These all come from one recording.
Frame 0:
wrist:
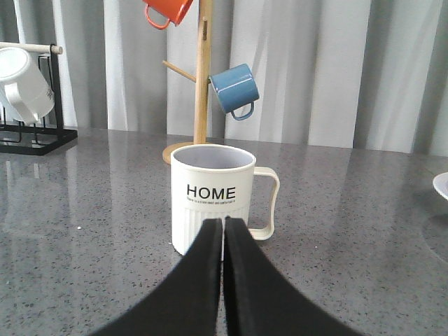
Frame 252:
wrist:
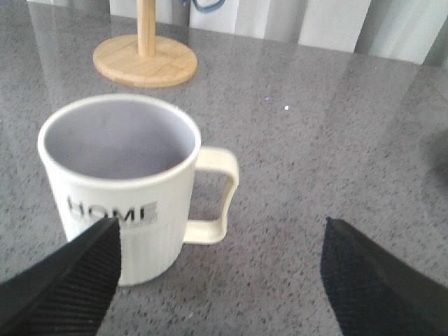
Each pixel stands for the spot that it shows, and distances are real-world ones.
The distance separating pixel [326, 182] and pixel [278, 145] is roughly 6.2 cm.
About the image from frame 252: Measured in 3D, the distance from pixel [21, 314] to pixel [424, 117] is 49.6 cm.
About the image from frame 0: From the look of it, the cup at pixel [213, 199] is 30.6 cm from the camera.
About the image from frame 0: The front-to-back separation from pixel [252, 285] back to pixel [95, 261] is 24.9 cm.
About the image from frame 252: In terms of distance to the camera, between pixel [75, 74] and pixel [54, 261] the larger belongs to pixel [75, 74].
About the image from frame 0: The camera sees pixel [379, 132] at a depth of 74.4 cm.
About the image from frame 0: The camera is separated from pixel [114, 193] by 46.5 cm.
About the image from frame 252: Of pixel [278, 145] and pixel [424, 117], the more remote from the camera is pixel [424, 117].
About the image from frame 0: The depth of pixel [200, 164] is 37.5 cm.
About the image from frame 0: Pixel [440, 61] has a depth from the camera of 70.3 cm.
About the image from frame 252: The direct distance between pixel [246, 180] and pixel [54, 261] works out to 23.9 cm.
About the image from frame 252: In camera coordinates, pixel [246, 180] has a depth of 31.4 cm.
